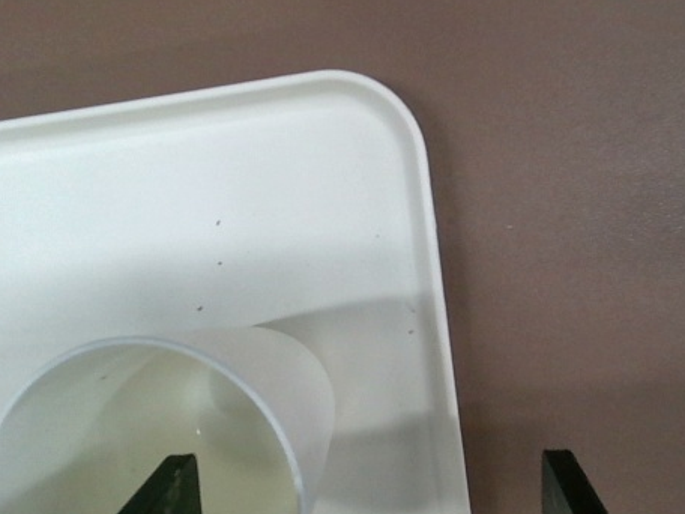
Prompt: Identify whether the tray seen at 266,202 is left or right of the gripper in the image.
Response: Left

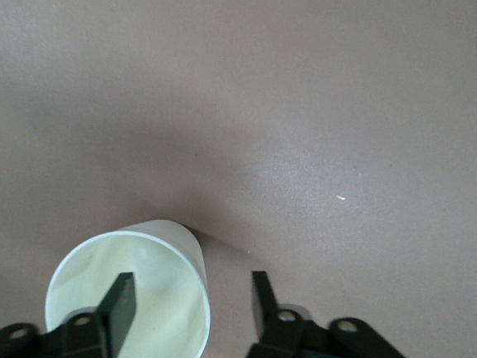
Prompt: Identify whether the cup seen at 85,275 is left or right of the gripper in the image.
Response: Left

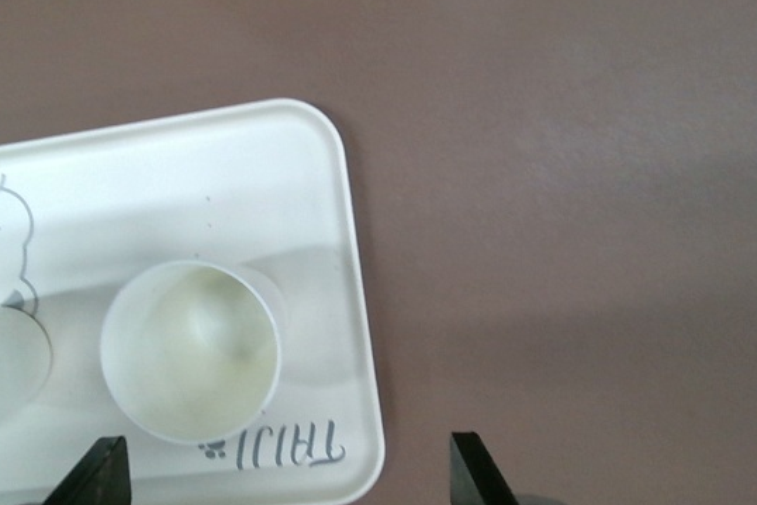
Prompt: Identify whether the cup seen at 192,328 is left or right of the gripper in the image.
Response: Left

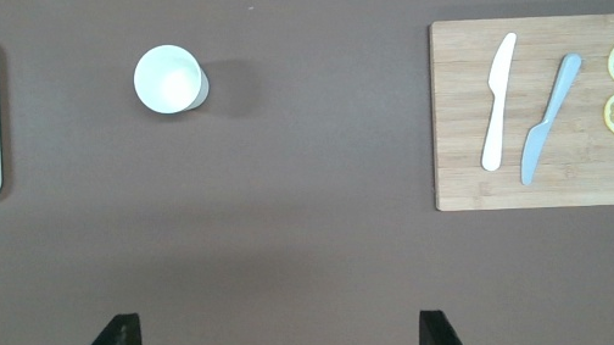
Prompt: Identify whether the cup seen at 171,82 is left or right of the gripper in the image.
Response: Left

